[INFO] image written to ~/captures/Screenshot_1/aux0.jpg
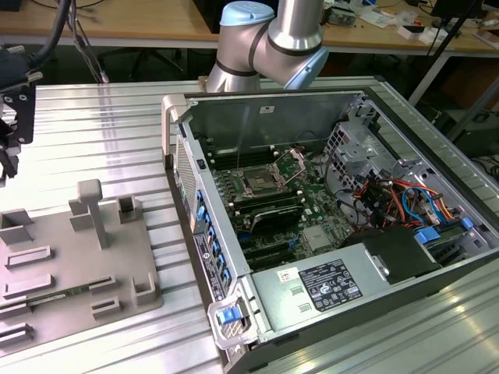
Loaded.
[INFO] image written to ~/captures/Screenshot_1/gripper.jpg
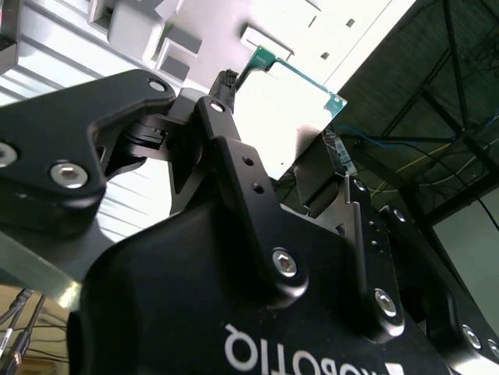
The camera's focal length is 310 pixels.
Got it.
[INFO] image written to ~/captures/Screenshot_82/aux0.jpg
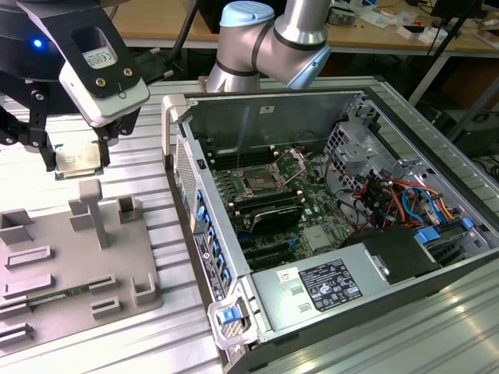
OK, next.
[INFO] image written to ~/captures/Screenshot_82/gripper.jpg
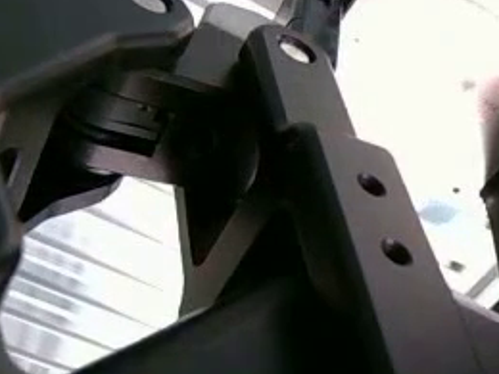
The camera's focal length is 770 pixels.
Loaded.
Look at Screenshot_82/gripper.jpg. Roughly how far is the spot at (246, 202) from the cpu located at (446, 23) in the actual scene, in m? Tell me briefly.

About 0.062 m.

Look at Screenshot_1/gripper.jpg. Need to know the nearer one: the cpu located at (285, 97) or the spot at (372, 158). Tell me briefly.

Going with the cpu located at (285, 97).

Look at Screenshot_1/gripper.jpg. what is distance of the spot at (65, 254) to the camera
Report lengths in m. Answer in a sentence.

I'd say 0.061 m.

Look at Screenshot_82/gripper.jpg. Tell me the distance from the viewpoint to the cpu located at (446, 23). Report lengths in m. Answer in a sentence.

The cpu located at (446, 23) sits about 0.142 m away.

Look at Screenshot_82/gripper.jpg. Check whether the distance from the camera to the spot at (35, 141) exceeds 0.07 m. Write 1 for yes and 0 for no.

1

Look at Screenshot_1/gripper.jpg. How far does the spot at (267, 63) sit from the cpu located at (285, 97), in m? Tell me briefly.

Approximately 0.017 m.

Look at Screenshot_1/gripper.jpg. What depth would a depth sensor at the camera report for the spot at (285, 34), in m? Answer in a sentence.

It's 0.323 m away.

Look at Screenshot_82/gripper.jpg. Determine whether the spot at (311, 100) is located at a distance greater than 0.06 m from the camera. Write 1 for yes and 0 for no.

1

